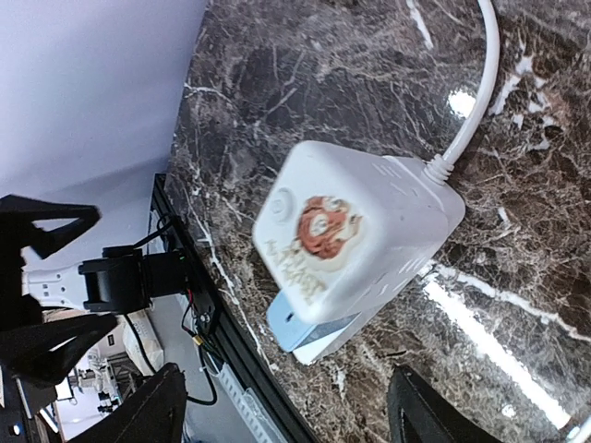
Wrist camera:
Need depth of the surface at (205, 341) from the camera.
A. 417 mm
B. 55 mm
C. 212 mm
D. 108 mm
A
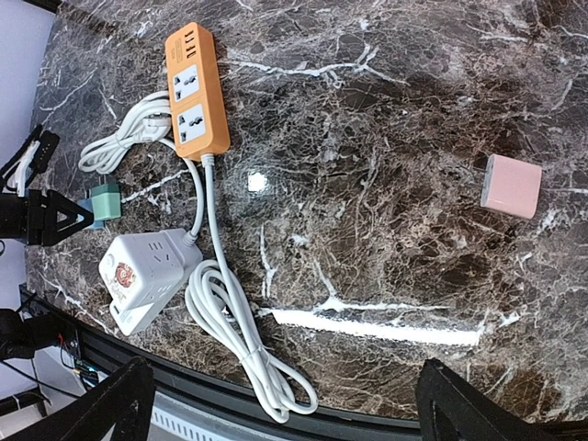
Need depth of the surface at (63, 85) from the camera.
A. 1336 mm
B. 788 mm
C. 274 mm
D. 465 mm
D
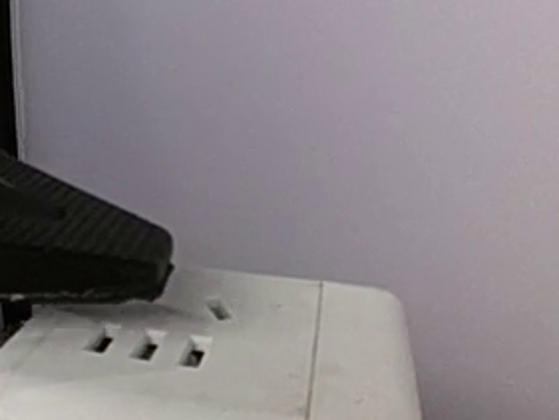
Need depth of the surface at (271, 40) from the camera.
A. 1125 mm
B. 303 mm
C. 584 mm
C
